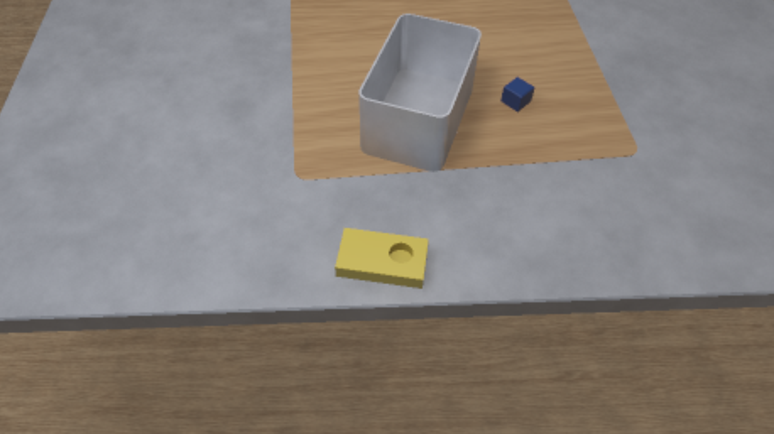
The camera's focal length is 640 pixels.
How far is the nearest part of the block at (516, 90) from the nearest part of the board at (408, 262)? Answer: About 0.218 m.
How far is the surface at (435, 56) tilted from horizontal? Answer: About 90°.
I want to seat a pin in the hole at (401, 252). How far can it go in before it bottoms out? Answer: About 0.013 m.
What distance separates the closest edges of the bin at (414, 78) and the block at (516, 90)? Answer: About 0.036 m.
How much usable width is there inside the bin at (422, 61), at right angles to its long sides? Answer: About 0.091 m.
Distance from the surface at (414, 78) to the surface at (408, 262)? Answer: About 0.272 m.
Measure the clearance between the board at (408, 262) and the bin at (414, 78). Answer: About 0.098 m.
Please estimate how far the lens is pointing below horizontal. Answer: About 54°.
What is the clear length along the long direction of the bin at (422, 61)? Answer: About 0.144 m.
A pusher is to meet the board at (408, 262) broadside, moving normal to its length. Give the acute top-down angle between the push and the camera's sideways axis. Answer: About 83°.
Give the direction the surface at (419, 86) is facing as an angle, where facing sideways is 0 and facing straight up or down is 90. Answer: About 90°.
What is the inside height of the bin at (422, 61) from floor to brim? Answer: About 0.080 m.
